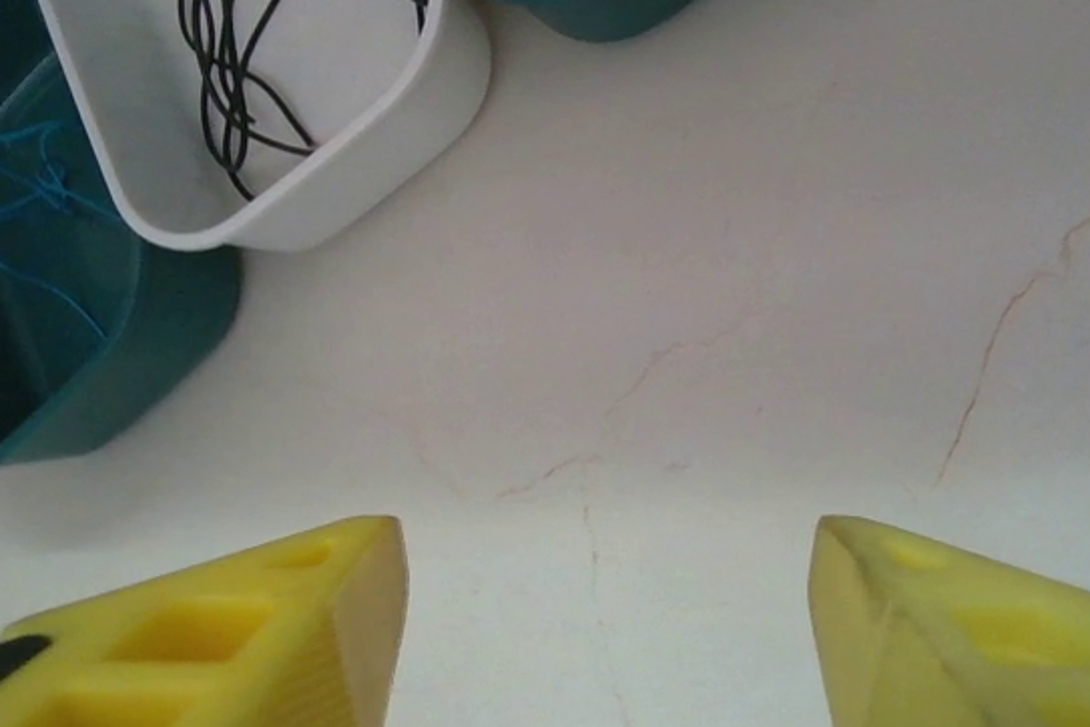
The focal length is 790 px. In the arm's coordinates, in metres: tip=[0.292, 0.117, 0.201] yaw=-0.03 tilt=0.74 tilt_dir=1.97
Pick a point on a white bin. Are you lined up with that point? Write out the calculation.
White bin: pixel (452, 75)
Where the gripper would land if it went straight down: (801, 475)
Gap right in the image ≈ -0.115 m
Gap up in the image ≈ 0.144 m
Image right, in the arm's axes = (cos(yaw), sin(yaw)) = (cos(-0.03), sin(-0.03)) = (1.000, -0.030)
Image up, in the arm's axes = (-sin(yaw), cos(yaw)) = (0.030, 1.000)
Move = gap right · image right + gap up · image up = -0.115 · (1.000, -0.030) + 0.144 · (0.030, 1.000) = (-0.111, 0.147) m
New position = tip + move = (0.292, 0.117) + (-0.111, 0.147) = (0.181, 0.264) m
Length of the move = √((-0.111)² + 0.147²) = 0.184 m
Lined up (within 0.02 m)? 0.184 ≥ 0.02, so no
